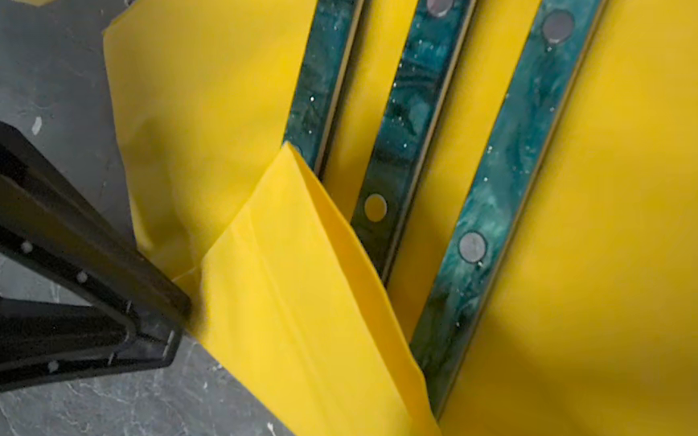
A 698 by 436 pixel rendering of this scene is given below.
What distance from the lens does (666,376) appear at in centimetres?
10.3

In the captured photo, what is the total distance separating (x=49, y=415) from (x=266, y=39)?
6.67 inches

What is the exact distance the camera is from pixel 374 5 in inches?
5.35

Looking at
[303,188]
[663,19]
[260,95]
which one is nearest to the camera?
[663,19]

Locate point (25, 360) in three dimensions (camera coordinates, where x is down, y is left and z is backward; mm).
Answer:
(35, 86, -149)

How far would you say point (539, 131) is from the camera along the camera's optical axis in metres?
0.111

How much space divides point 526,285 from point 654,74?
4.8 centimetres

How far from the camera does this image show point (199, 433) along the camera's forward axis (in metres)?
0.177

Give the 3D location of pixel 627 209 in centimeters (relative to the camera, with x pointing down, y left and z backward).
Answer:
(-0.2, -5.6, -10.7)

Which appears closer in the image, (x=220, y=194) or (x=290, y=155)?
(x=290, y=155)

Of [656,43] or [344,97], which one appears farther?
[344,97]

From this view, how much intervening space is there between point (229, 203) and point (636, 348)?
0.378 feet

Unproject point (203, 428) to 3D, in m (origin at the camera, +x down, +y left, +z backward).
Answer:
(0.062, 0.046, -0.176)

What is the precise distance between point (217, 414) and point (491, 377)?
3.63 inches

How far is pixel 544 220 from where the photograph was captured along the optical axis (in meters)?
0.115

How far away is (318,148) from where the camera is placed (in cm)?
14.0

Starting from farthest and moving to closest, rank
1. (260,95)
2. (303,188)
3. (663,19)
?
(260,95) → (303,188) → (663,19)

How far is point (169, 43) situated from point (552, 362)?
0.497 feet

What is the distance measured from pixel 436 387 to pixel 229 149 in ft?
0.298

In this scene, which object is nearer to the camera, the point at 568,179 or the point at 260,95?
the point at 568,179

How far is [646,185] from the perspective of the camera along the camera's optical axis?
105 millimetres

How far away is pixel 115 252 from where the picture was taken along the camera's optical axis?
0.530 feet

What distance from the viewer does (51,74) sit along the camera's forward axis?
0.753ft
